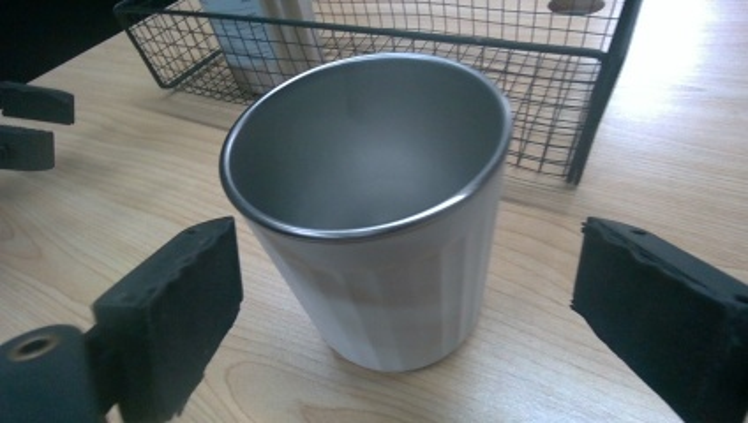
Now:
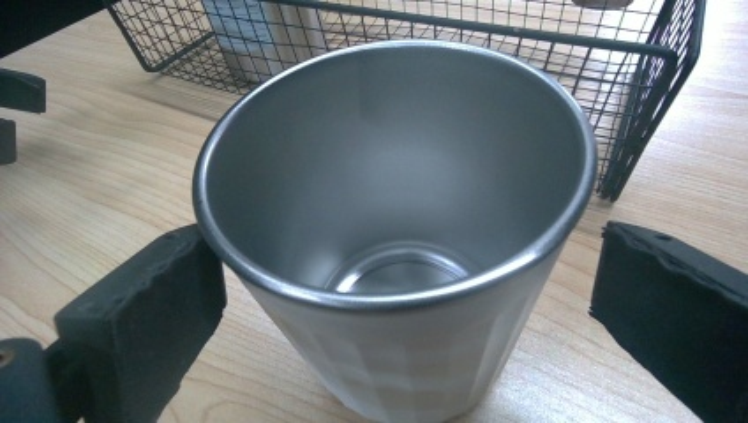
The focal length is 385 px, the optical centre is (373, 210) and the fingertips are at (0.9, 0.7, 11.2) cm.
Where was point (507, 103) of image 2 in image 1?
[459, 101]
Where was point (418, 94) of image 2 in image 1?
[392, 97]
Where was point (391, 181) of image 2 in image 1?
[376, 170]
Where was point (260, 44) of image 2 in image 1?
[263, 60]
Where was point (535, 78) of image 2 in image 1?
[474, 80]
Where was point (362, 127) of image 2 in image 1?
[349, 127]
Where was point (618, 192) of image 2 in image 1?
[579, 176]
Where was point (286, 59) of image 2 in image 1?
[287, 71]
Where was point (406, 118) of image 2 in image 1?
[384, 117]
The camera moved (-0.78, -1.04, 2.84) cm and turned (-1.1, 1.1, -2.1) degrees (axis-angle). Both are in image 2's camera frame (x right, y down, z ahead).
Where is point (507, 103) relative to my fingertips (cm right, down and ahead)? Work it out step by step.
Match in image 1: (459, 101)
Lens distortion: small
Corrected for the turn = (459, 101) rotated by (1.1, -1.1, 2.1) degrees = (456, 97)
Shift in x = 456 - 507 = -51 px
Pixels from centre = 456 - 373 = 83 px
Depth = (focal length * move right - pixels from centre * move ahead) / shift = (385 * (-0.78) - 83 * 2.84) / (-51) = (-300.3 - 235.72) / (-51) = -536.02 / (-51) = 10.5 cm
Right of the camera = (x - centre x) * depth / focal length = (507 - 373) * 10.5 / 385 = 3.7 cm
Down from the camera = (y - centre y) * depth / focal length = (103 - 210) * 10.5 / 385 = -2.9 cm
Offset = (right, down, depth) - fingertips = (3.7, -2.9, 10.5) - (0.9, 0.7, 11.2) = (2.8, -3.6, -0.7) cm
Between the fingers? no
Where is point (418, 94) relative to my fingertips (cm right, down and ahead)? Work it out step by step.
Match in image 1: (392, 97)
Lens distortion: small
Corrected for the turn = (392, 97) rotated by (1.1, -1.1, 2.1) degrees = (389, 90)
Shift in x = 389 - 418 = -29 px
Pixels from centre = 389 - 373 = 16 px
Depth = (focal length * move right - pixels from centre * move ahead) / shift = (385 * (-0.78) - 16 * 2.84) / (-29) = (-300.3 - 45.44) / (-29) = -345.74 / (-29) = 11.9 cm
Right of the camera = (x - centre x) * depth / focal length = (418 - 373) * 11.9 / 385 = 1.4 cm
Down from the camera = (y - centre y) * depth / focal length = (94 - 210) * 11.9 / 385 = -3.6 cm
Offset = (right, down, depth) - fingertips = (1.4, -3.6, 11.9) - (0.9, 0.7, 11.2) = (0.5, -4.3, 0.7) cm
Between the fingers? no
